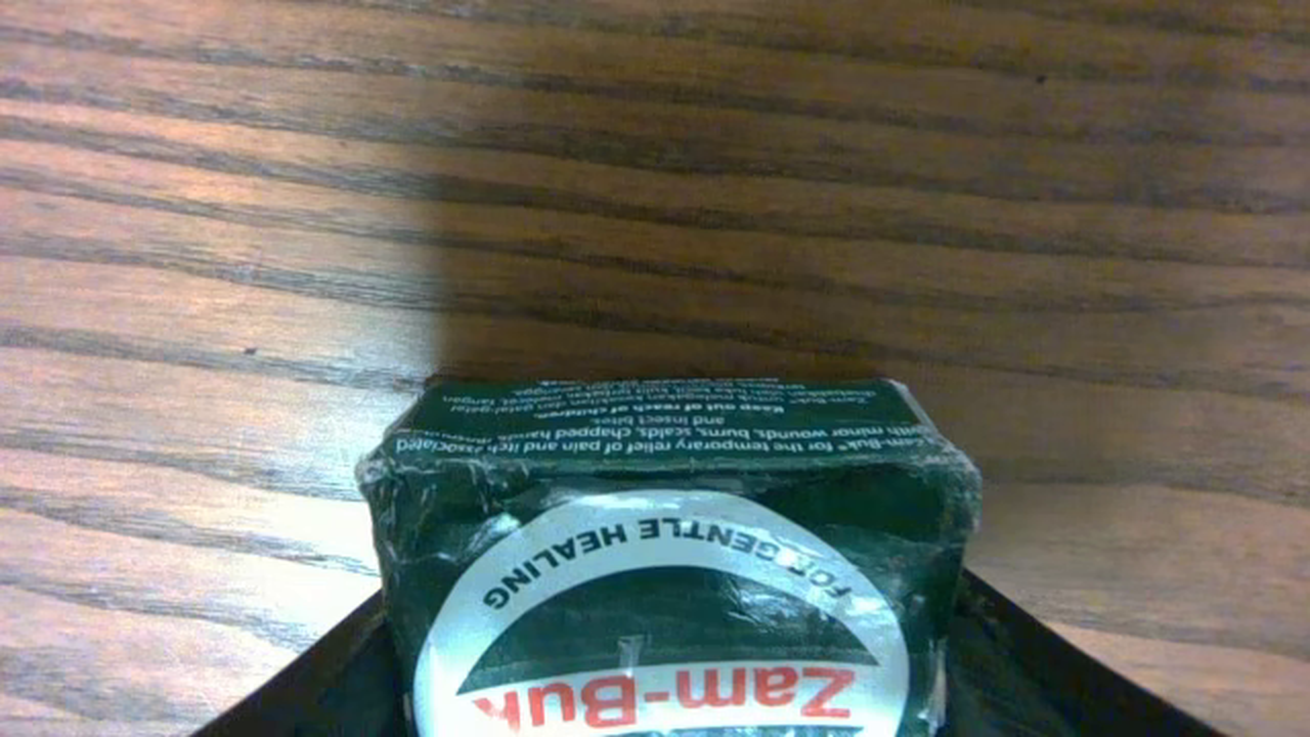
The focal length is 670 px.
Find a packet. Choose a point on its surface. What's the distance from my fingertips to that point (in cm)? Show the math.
Where the fingertips would meet: pixel (647, 609), depth ≈ 9.5 cm
Packet: pixel (670, 545), depth ≈ 6.4 cm
Ahead = object depth - fingertip depth = 6.4 - 9.5 = -3.1 cm
Right of the fingertips ≈ 0.2 cm
Down from the fingertips ≈ -1.7 cm
Straight-line distance = sqrt(ahead^2 + right^2 + down^2) = sqrt((-3.1)^2 + 0.2^2 + (-1.7)^2) = 3.5 cm
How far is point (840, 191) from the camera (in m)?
0.081
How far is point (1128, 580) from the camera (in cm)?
9.9
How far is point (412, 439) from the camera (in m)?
0.067
